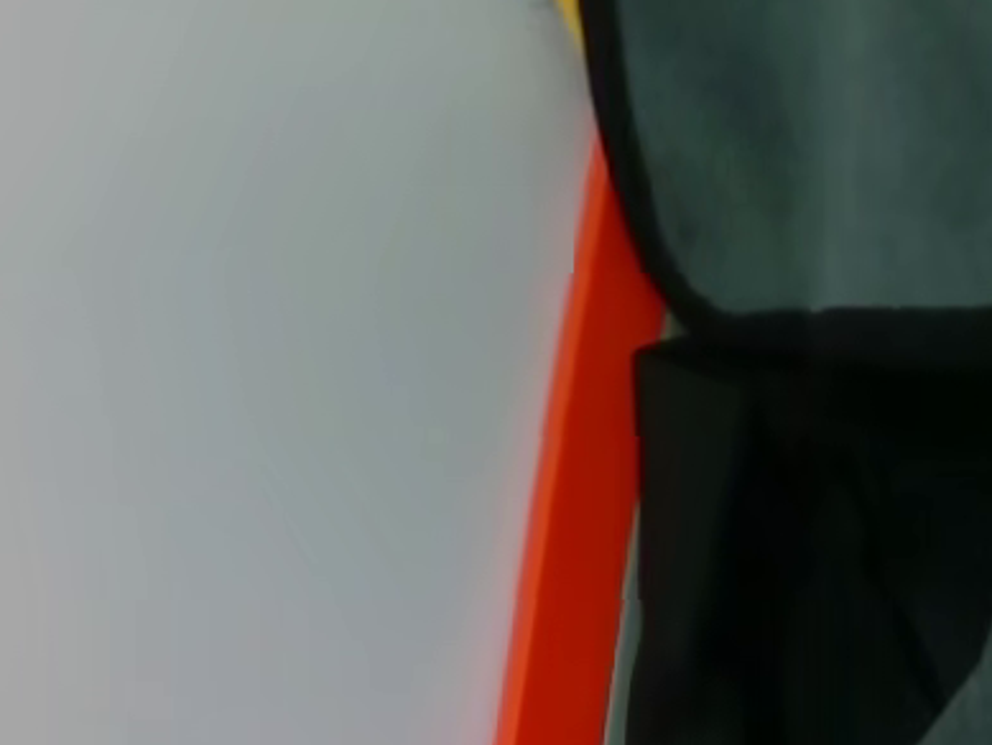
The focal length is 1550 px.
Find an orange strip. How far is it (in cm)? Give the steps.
Position in the image: (569, 588)
Opposite edges: (520, 579), (622, 592)
Size in the image = sqrt((622 - 520)^2 + (592 - 579)^2) = 103 px
Actual size ≈ 2.3 cm
Distance = focal length * actual size / size in the image = 1550 * 2.3 / 103 = 34.6 cm
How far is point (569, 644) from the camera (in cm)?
33.2
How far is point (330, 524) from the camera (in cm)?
31.7
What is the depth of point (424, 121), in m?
0.349
